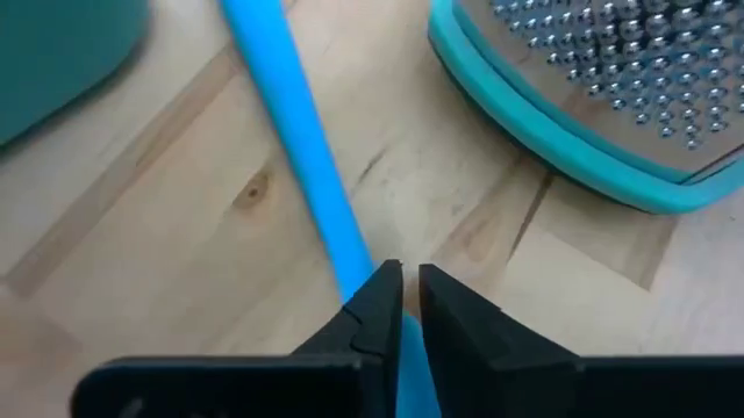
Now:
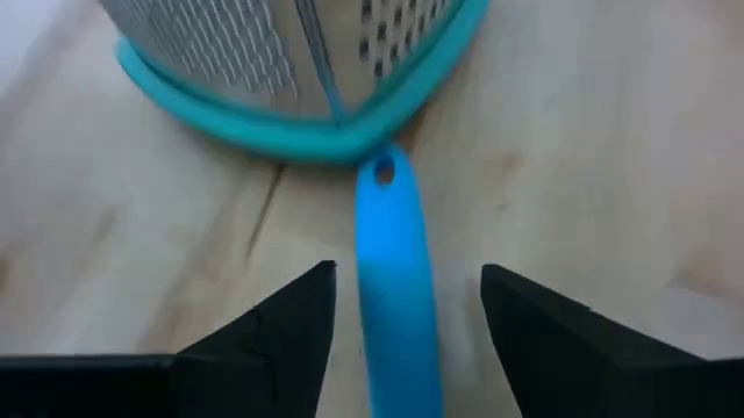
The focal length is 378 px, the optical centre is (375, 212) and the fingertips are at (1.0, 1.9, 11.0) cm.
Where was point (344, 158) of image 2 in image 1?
[672, 209]
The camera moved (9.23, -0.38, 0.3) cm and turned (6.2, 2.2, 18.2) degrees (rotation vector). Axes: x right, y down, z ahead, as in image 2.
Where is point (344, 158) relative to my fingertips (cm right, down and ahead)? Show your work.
In image 1: (672, 209)
Lens distortion: small
With the camera's turn undone = (672, 209) rotated by (-6.2, -2.2, -18.2) degrees = (638, 162)
Shift in x = 638 − 344 = 294 px
Pixels from centre = 638 − 375 = 263 px
Depth = (focal length × move right − pixels from centre × move ahead) ÷ shift = (378 × 9.23 − 263 × 0.3) ÷ 294 = (3488.94 − 78.9) ÷ 294 = 3410.04 ÷ 294 = 11.6 cm
Right of the camera = (x − centre x) × depth ÷ focal length = (344 − 375) × 11.6 ÷ 378 = -1.0 cm
Down from the camera = (y − centre y) × depth ÷ focal length = (158 − 212) × 11.6 ÷ 378 = -1.7 cm
Offset = (right, down, depth) − fingertips = (-1.0, -1.7, 11.6) − (1.0, 1.9, 11.0) = (-2.0, -3.6, 0.6) cm
Would the fingertips close on that exact spot? no
